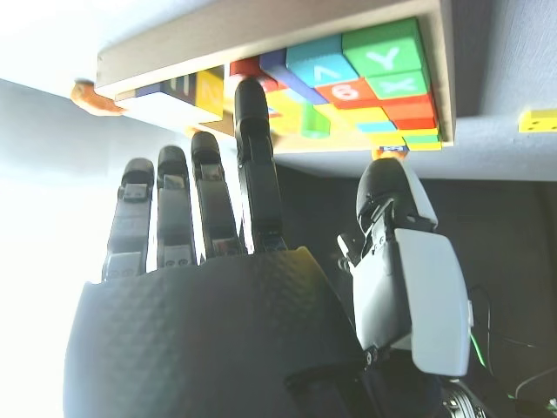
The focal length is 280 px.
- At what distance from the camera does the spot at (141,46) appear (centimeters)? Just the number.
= 18.2
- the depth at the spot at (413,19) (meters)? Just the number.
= 0.114
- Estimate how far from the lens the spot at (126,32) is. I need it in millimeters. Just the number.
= 186
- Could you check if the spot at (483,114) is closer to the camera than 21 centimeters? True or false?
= False
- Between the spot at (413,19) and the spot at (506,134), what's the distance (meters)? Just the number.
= 0.357
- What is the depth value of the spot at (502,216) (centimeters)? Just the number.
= 76.5
